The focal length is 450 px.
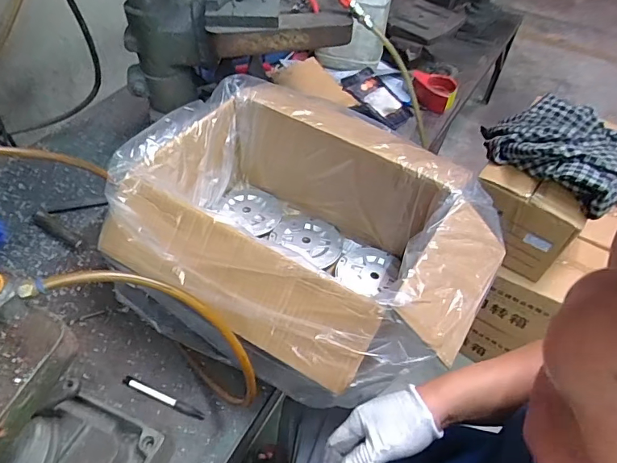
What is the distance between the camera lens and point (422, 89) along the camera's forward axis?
113.1 centimetres

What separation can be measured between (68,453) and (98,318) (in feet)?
0.822

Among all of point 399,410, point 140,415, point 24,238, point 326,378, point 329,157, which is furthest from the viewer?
point 24,238

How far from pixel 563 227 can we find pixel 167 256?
808 mm

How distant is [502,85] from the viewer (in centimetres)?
224.2

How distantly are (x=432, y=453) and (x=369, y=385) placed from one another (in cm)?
12.8

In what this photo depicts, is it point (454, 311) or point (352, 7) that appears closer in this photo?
point (454, 311)

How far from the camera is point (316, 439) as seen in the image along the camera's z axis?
25.84 inches

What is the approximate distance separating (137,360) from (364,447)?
1.425ft

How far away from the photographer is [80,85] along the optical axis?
130.7 centimetres

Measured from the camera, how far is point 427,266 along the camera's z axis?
1.907 ft

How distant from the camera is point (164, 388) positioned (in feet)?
2.264

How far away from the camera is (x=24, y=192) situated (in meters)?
0.958

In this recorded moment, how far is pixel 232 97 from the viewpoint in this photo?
0.805 meters

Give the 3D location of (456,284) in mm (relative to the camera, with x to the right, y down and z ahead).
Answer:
(200, 71, 604)

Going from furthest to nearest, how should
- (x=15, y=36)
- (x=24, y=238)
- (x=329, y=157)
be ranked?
1. (x=15, y=36)
2. (x=24, y=238)
3. (x=329, y=157)

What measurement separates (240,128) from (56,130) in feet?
1.760

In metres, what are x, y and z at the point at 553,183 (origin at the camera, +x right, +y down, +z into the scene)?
(0.537, -0.105, 0.979)

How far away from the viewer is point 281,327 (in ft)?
1.853

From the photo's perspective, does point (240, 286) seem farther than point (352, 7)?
No

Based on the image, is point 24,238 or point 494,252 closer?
point 494,252

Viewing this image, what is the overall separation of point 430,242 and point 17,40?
109.8cm

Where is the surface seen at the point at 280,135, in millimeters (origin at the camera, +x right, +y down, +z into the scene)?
(-51, -173, 828)
